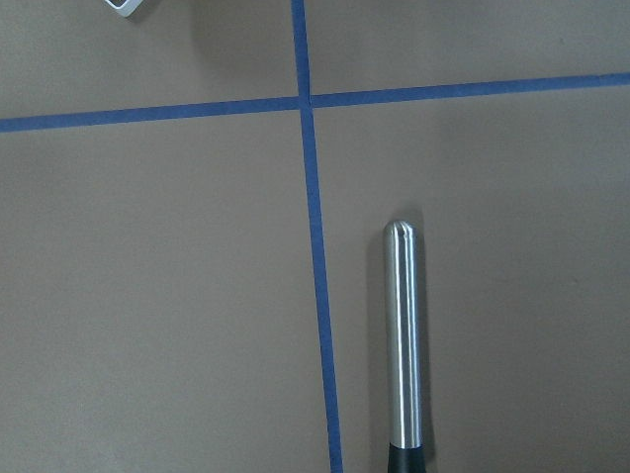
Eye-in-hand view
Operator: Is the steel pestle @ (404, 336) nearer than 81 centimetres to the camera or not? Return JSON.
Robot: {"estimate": true}
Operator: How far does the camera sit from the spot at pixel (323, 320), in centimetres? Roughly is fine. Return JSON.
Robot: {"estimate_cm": 36}
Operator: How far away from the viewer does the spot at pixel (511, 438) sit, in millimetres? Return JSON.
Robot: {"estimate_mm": 379}
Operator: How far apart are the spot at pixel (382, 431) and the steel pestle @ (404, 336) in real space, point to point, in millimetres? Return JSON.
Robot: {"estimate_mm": 82}
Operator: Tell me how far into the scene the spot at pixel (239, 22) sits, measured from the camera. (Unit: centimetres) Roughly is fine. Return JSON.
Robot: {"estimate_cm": 35}
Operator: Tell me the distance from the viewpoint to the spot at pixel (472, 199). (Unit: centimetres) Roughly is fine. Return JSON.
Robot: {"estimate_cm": 36}
